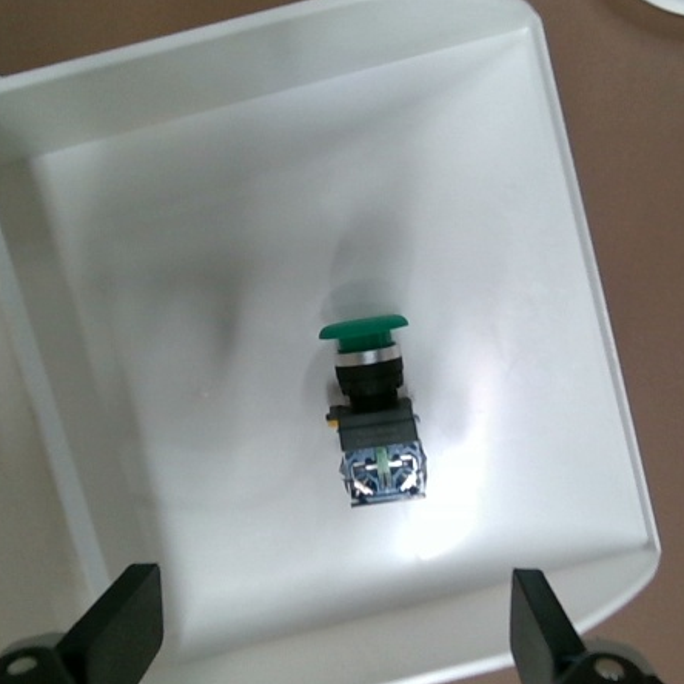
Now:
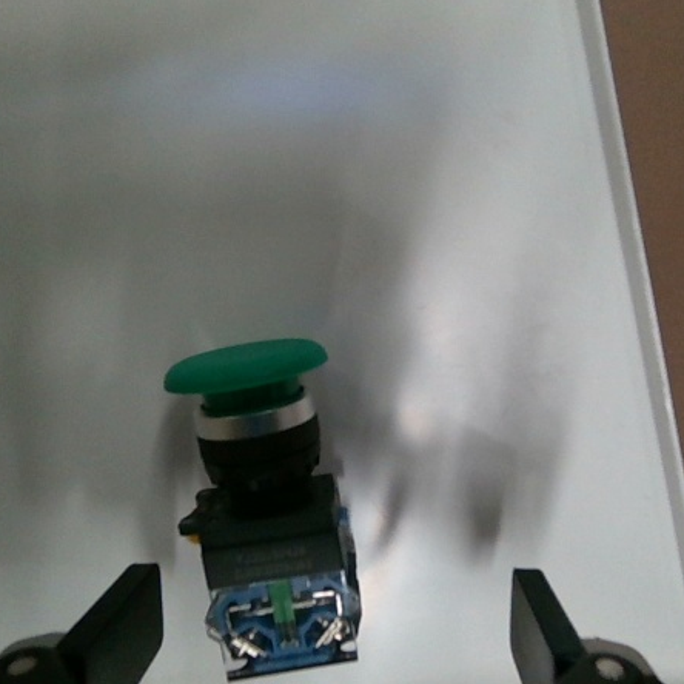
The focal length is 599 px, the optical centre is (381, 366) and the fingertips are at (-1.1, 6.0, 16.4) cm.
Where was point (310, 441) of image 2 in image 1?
[398, 369]
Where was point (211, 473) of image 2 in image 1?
[343, 386]
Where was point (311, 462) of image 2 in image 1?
[399, 382]
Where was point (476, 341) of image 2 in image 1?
[497, 318]
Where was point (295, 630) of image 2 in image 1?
[389, 478]
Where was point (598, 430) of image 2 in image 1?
[573, 373]
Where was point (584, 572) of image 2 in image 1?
[566, 462]
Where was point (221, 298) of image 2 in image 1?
[343, 292]
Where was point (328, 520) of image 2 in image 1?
[409, 414]
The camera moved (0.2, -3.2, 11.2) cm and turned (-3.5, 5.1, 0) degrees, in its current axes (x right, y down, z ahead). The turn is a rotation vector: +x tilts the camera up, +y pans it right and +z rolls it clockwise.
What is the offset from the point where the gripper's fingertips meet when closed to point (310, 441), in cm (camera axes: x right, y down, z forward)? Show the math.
Same point in image 1: (398, 369)
Lens distortion: small
Corrected for the turn = (398, 369) rotated by (3.5, -5.1, 0) degrees = (345, 332)
Shift in y = 332 - 441 = -109 px
Pixels from centre = 332 - 366 = -34 px
Depth = (focal length × move down - pixels from centre × move ahead) / shift = (599 × (-3.2) - (-34) × 11.2) / (-109) = (-1916.8 - (-380.8)) / (-109) = -1536 / (-109) = 14.1 cm
Right of the camera = (x - centre x) × depth / focal length = (310 - 381) × 14.1 / 599 = -1.7 cm
Down from the camera = (y - centre y) × depth / focal length = (441 - 366) × 14.1 / 599 = 1.8 cm
From the fingertips = (right, down, depth) - fingertips = (-1.7, 1.8, 14.1) - (-1.1, 6.0, 16.4) = (-0.6, -4.2, -2.3) cm
Would the fingertips close on that exact spot? no
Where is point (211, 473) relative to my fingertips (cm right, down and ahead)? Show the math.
Same point in image 1: (343, 386)
Lens distortion: small
Corrected for the turn = (343, 386) rotated by (3.5, -5.1, 0) degrees = (289, 349)
Shift in y = 349 - 473 = -124 px
Pixels from centre = 349 - 366 = -17 px
Depth = (focal length × move down - pixels from centre × move ahead) / shift = (599 × (-3.2) - (-17) × 11.2) / (-124) = (-1916.8 - (-190.4)) / (-124) = -1726.4 / (-124) = 13.9 cm
Right of the camera = (x - centre x) × depth / focal length = (211 - 381) × 13.9 / 599 = -3.9 cm
Down from the camera = (y - centre y) × depth / focal length = (473 - 366) × 13.9 / 599 = 2.5 cm
From the fingertips = (right, down, depth) - fingertips = (-3.9, 2.5, 13.9) - (-1.1, 6.0, 16.4) = (-2.8, -3.5, -2.5) cm
Would the fingertips close on that exact spot? no
